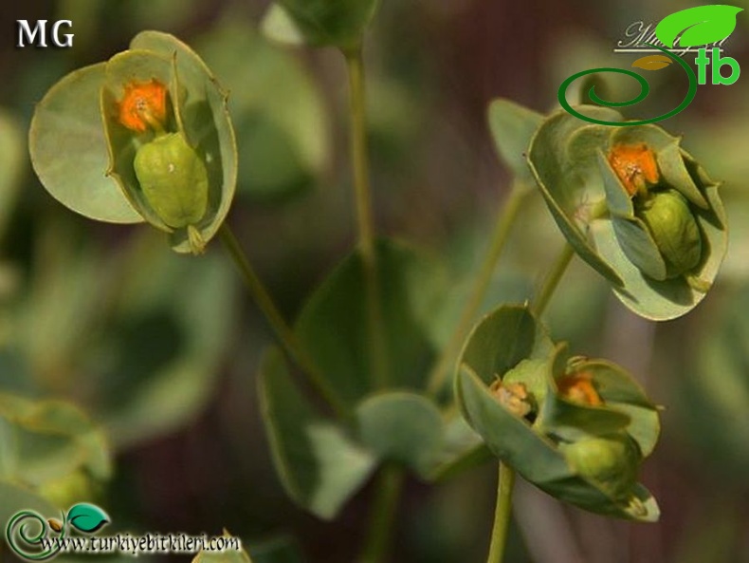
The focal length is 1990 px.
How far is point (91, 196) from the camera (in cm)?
9.4
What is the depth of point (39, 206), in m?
0.135
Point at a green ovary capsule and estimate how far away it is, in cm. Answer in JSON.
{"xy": [173, 179], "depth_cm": 9.1}
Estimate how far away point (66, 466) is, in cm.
10.6
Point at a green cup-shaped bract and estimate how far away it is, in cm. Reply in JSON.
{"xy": [111, 147], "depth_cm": 9.1}
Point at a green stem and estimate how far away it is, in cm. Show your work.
Position in the image: (366, 211)
Endpoints: (355, 48), (380, 384)
Apparent size = √((380 - 355)² + (384 - 48)²) = 337 px
Physical size ≈ 1.8 cm
Depth = focal length × physical size / apparent size = 1990 × 1.8 / 337 = 10.6 cm
